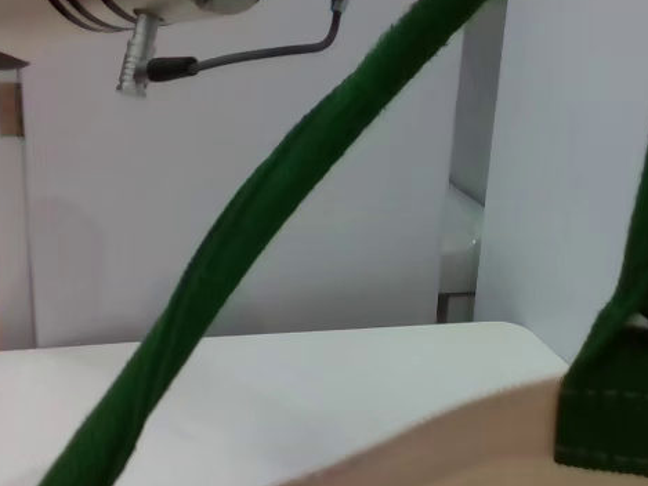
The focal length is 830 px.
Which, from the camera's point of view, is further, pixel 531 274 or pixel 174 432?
pixel 531 274

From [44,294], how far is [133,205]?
108 mm

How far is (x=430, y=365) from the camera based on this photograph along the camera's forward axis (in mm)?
698

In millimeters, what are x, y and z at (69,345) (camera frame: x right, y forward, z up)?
(-225, 745, -91)

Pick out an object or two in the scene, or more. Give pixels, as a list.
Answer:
- green handle [259, 211]

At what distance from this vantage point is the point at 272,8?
70.8 centimetres

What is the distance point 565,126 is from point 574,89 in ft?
0.109

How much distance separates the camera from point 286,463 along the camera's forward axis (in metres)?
0.547

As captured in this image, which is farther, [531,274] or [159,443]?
[531,274]

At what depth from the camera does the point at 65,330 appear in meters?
0.742

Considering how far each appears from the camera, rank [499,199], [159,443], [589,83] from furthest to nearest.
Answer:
[499,199]
[589,83]
[159,443]

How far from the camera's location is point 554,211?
754 mm

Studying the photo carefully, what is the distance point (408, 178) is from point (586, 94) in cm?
19.0

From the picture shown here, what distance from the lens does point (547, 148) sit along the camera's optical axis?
759 millimetres

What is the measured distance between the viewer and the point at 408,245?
84.0 centimetres

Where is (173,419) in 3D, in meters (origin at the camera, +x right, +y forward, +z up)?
(-0.107, 0.596, -0.126)

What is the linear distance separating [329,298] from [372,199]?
0.357 ft

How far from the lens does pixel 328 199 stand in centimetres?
79.0
